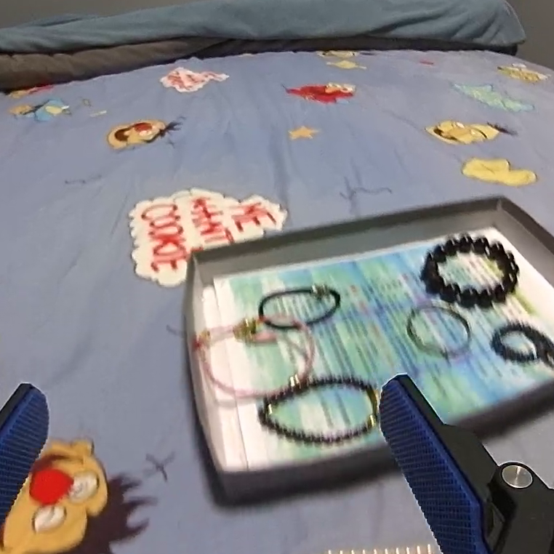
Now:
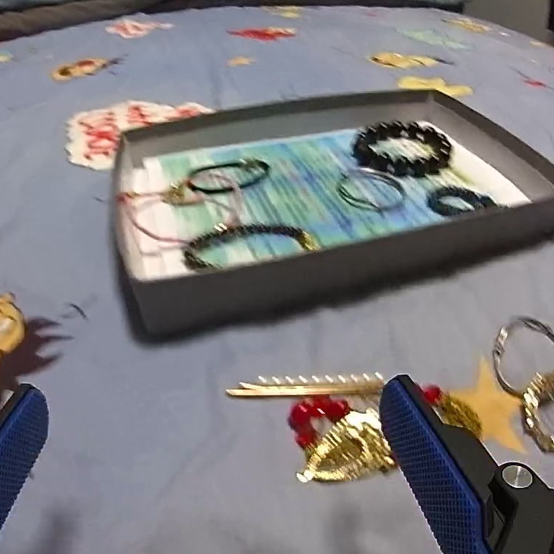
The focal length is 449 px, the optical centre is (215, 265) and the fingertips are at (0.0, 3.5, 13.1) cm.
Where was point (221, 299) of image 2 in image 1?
[296, 472]
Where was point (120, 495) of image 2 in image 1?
out of view
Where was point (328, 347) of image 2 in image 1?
[388, 519]
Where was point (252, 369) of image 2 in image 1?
[322, 543]
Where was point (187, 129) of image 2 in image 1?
[259, 249]
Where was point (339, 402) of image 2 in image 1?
out of view
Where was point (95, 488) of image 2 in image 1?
out of view
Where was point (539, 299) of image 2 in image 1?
out of view
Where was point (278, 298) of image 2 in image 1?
[347, 466]
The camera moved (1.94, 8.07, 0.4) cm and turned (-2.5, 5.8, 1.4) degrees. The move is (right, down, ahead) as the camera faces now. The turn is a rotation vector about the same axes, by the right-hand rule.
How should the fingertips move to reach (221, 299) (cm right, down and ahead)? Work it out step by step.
Match in image 1: (296, 472)
Lens distortion: too large to triangulate
Depth by eye: about 20.6 cm
Right of the camera = (x - centre x) * depth / focal length = (221 - 215) * 20.6 / 449 = 0.3 cm
Down from the camera = (y - centre y) * depth / focal length = (299 - 265) * 20.6 / 449 = 1.6 cm
Offset = (right, down, depth) - fingertips = (0.3, 1.6, 20.6) - (0.0, 3.5, 13.1) = (0.3, -1.9, 7.5) cm
Between the fingers? no
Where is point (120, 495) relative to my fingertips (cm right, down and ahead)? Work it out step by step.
Match in image 1: out of view, so can't triangulate
Depth by eye: about 14.2 cm
Right of the camera: about -3.4 cm
Down from the camera: about 8.2 cm
Offset = (right, down, depth) - fingertips = (-3.4, 8.2, 14.2) - (0.0, 3.5, 13.1) = (-3.4, 4.7, 1.1) cm
Between the fingers? no
